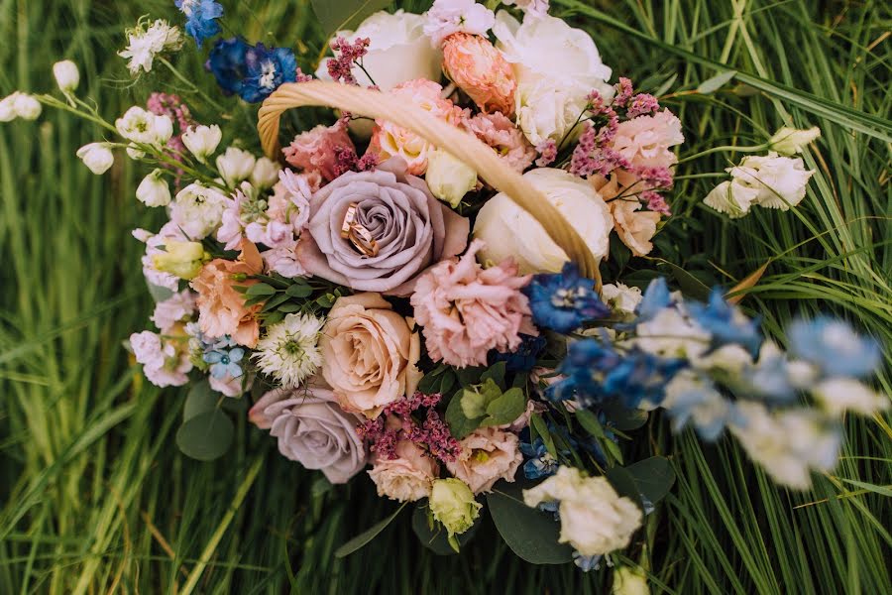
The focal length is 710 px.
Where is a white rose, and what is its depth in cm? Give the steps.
Location: (531, 233)
Edge pixels: (474, 236), (607, 207)
Apparent span = √((607 - 474)² + (236 - 207)²) = 136 px
True span ≈ 6.5 cm
Distance = focal length × true span / apparent span = 710 × 6.5 / 136 = 33.9 cm
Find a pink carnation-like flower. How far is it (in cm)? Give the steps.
Location: (471, 309)
Edge pixels: (415, 319), (527, 299)
Apparent span = √((527 - 415)² + (319 - 299)²) = 114 px
True span ≈ 5.1 cm
Distance = focal length × true span / apparent span = 710 × 5.1 / 114 = 31.8 cm
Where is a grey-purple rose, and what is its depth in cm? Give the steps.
Location: (379, 223)
Edge pixels: (301, 239), (468, 223)
Apparent span = √((468 - 301)² + (239 - 223)²) = 168 px
True span ≈ 8.2 cm
Distance = focal length × true span / apparent span = 710 × 8.2 / 168 = 34.7 cm
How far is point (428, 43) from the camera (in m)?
0.40
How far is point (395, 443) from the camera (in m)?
0.38
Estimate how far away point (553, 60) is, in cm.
38.2
